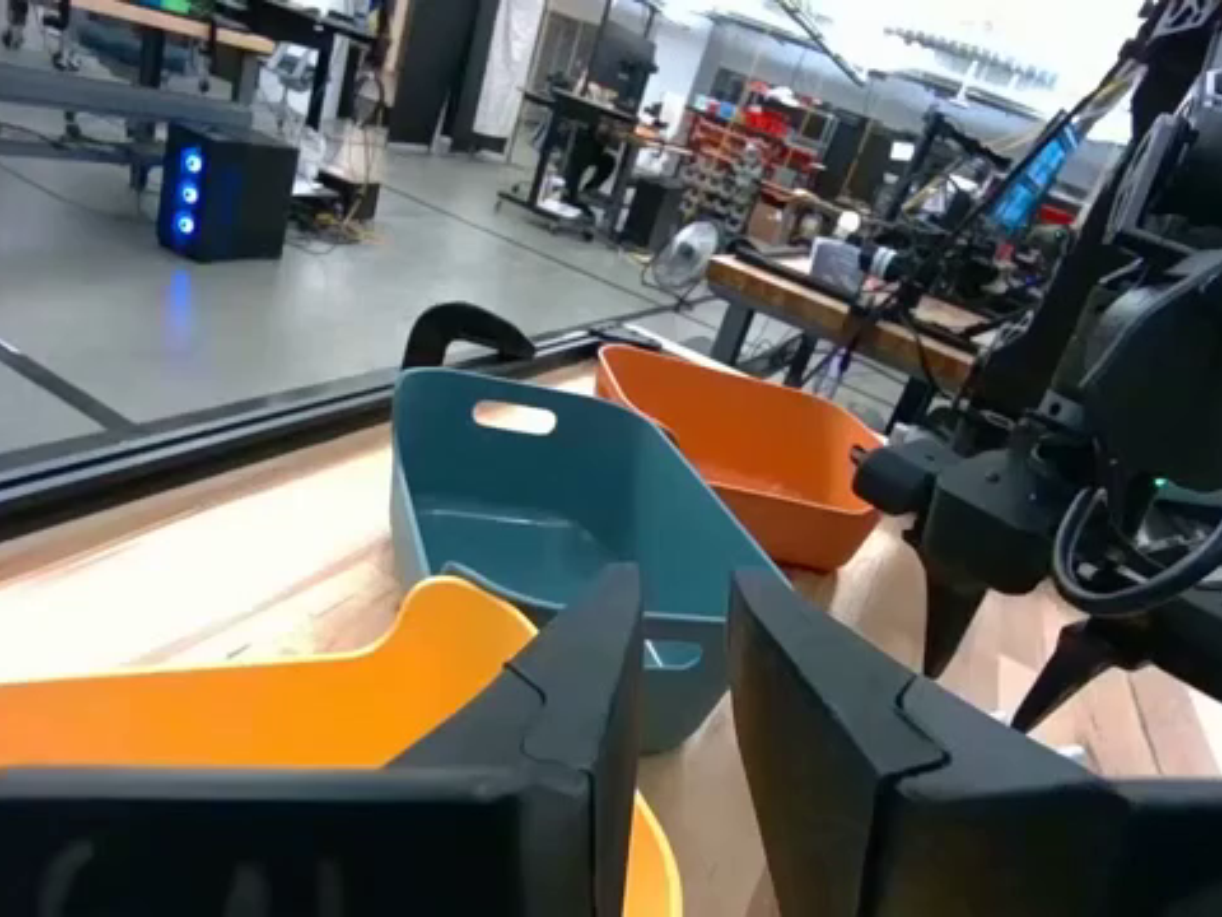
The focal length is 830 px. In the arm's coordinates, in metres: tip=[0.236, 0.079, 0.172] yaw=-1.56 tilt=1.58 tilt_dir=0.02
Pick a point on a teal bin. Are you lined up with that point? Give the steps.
Teal bin: at (525, 508)
Where the gripper would land, going straight down: below the picture
Offset right in the picture ≈ -0.025 m
Offset up in the picture ≈ 0.346 m
Picture right, in the arm's axes = (cos(yaw), sin(yaw)) = (cos(-1.56), sin(-1.56)) = (0.011, -1.000)
Picture up, in the arm's axes = (-sin(yaw), cos(yaw)) = (1.000, 0.011)
Move = offset right × picture right + offset up × picture up = -0.025 × (0.011, -1.000) + 0.346 × (1.000, 0.011) = (0.346, 0.029) m
New position = tip + move = (0.236, 0.079) + (0.346, 0.029) = (0.582, 0.108) m
Length of the move = √(0.346² + 0.029²) = 0.347 m
Lined up (within 0.02 m)? 0.347 ≥ 0.02, so no
